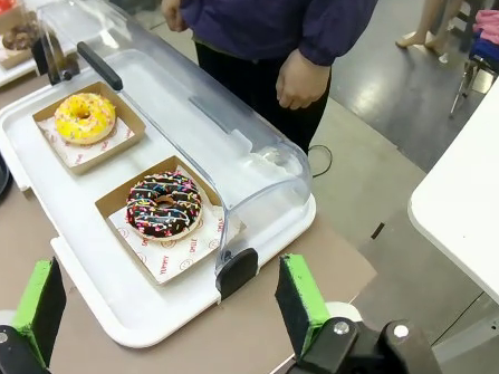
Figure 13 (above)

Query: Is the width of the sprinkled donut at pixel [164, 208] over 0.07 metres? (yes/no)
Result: yes
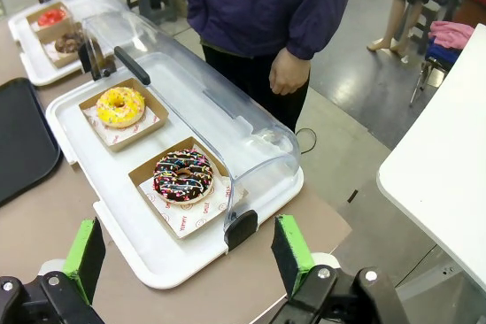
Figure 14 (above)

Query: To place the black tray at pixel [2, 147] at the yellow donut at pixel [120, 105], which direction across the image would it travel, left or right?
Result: right
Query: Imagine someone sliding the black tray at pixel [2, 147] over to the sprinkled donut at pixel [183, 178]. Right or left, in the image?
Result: right
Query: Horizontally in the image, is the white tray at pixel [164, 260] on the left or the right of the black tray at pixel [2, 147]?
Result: right
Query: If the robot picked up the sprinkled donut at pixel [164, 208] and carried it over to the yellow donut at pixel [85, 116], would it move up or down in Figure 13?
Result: up
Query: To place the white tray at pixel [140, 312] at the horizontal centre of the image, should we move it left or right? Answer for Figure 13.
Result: right
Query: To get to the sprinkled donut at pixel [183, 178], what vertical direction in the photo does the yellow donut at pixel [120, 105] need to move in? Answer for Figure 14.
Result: down
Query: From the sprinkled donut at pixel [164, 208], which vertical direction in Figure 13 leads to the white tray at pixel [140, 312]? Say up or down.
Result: down
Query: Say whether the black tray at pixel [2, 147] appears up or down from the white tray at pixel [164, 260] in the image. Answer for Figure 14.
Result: up
